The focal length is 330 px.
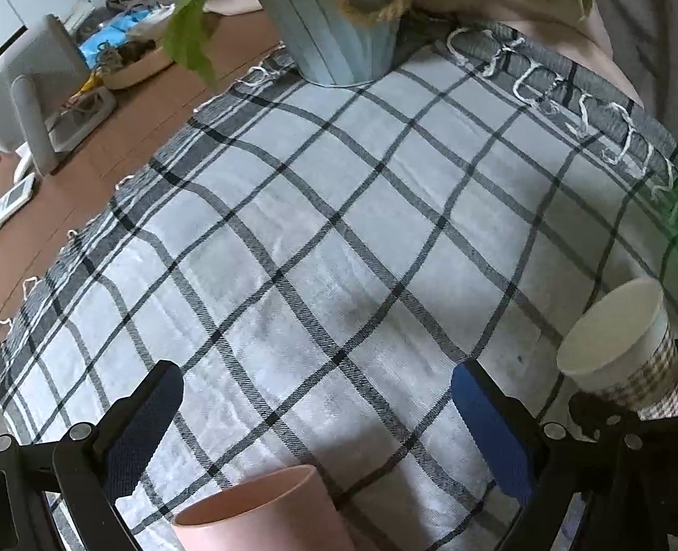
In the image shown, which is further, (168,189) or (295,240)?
(168,189)

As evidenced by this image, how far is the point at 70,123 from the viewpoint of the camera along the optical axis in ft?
1.014

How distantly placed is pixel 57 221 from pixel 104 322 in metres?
0.174

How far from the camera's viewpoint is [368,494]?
14.3 cm

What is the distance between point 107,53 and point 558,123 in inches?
21.68

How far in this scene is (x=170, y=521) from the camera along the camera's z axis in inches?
5.55

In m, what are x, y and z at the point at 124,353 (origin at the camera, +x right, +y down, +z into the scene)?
(-0.147, 0.055, 0.186)

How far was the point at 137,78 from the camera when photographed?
32.2 centimetres

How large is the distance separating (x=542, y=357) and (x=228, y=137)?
0.281m

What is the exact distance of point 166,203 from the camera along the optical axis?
22.6 centimetres

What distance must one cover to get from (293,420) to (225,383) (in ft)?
0.149

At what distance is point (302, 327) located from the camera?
0.596ft

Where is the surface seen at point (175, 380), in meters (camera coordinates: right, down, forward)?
(-0.054, 0.036, 0.095)

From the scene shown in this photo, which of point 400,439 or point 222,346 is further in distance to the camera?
point 222,346

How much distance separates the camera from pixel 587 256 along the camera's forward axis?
0.176 metres

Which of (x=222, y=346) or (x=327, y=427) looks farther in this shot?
(x=222, y=346)

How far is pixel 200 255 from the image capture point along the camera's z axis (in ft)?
0.668

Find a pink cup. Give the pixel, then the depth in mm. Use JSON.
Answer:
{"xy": [268, 537], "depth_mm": 86}

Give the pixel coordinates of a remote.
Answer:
[8,205]
